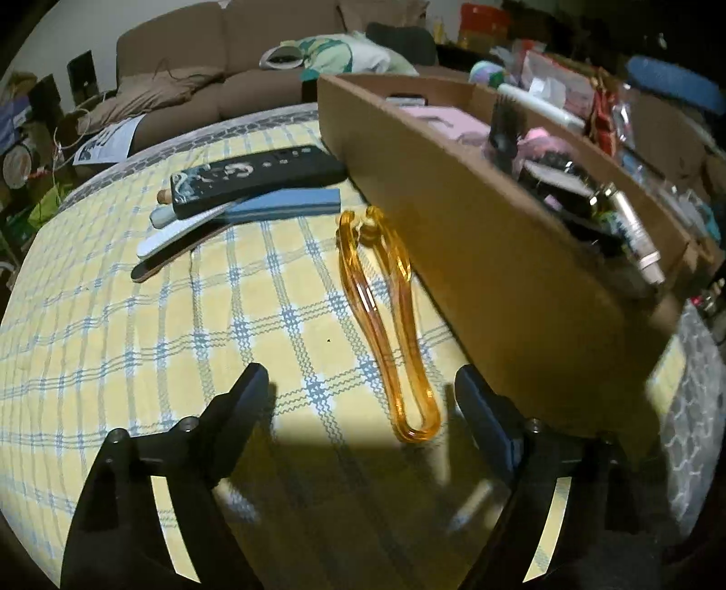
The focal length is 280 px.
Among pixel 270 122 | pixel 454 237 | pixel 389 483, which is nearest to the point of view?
pixel 389 483

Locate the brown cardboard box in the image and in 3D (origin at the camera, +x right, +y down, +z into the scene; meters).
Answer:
(490,253), at (0.052, -0.016, 0.103)

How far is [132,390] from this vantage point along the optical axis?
0.116 meters

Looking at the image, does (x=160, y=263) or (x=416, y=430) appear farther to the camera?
(x=160, y=263)

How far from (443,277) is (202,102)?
0.978 metres

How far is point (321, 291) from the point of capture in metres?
0.169

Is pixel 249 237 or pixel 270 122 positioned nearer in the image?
pixel 249 237

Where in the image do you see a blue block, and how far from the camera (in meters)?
(290, 207), 0.204 meters

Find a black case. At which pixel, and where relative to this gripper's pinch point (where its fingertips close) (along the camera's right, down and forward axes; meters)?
(254, 177), offset (-0.088, -0.131, 0.076)

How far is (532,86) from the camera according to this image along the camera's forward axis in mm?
353

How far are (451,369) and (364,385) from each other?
4.7cm

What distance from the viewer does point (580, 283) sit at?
0.213ft

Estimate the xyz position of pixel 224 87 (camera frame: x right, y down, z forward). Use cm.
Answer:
(-49.0, -74.1, 71.3)

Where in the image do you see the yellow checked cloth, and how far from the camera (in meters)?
(135, 344), 0.133 meters

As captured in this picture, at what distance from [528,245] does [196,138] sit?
48.5 centimetres

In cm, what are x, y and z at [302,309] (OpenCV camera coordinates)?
(-3.4, 0.9, 16.0)

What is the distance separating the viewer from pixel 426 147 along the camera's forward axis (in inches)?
4.68

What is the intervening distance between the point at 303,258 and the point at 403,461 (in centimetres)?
13.7

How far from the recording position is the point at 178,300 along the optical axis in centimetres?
15.6

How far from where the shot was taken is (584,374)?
0.223 ft

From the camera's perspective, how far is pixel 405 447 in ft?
0.375
